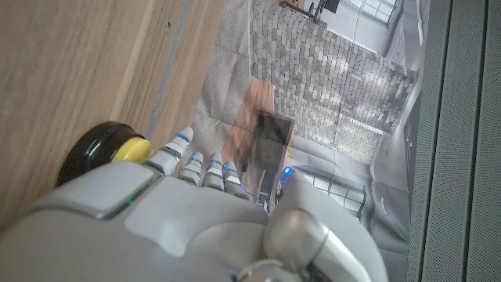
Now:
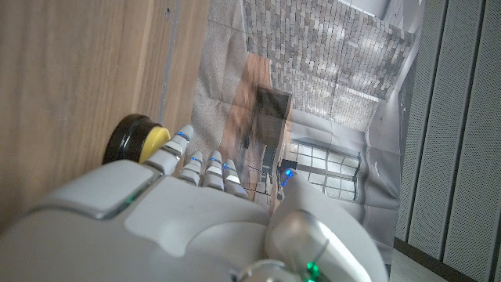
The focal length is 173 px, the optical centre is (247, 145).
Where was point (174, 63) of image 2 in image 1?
[173, 77]
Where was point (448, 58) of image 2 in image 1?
[451, 98]
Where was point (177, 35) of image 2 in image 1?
[178, 51]
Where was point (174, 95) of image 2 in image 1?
[170, 110]
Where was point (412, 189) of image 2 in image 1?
[422, 231]
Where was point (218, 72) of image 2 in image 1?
[221, 93]
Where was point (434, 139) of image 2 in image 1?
[443, 179]
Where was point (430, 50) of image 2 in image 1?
[432, 89]
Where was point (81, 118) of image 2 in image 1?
[31, 116]
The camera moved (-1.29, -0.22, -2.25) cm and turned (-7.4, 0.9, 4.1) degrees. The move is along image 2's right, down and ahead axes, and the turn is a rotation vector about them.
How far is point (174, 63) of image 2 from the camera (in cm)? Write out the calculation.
Same point in image 1: (173, 77)
Lens distortion: small, but non-square pixels can throw off triangulation
Estimated depth ≈ 29.1 cm
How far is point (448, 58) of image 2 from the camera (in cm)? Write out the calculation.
Same point in image 1: (451, 98)
Lens distortion: small, but non-square pixels can throw off triangulation
Estimated depth ≈ 114.6 cm
